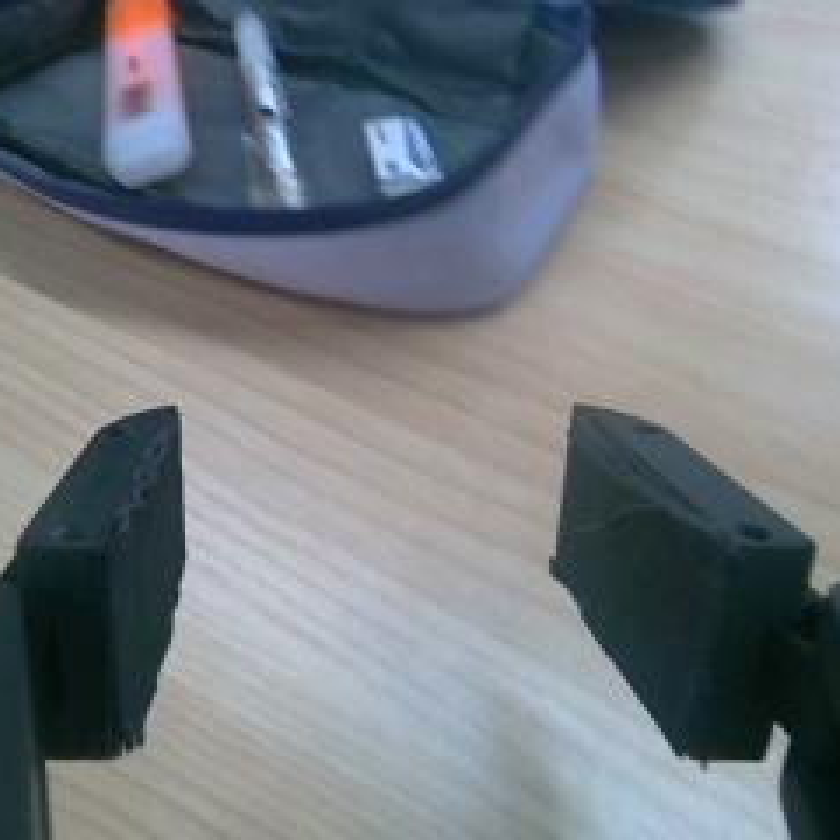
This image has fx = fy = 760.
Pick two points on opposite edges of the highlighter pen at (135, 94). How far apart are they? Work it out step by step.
Physical size ≈ 2.4 cm
Edges: (106, 94), (180, 94)
Size in the image = 180 - 106 = 74 px
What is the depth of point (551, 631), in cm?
14.3
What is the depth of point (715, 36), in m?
0.27
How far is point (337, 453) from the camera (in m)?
0.17
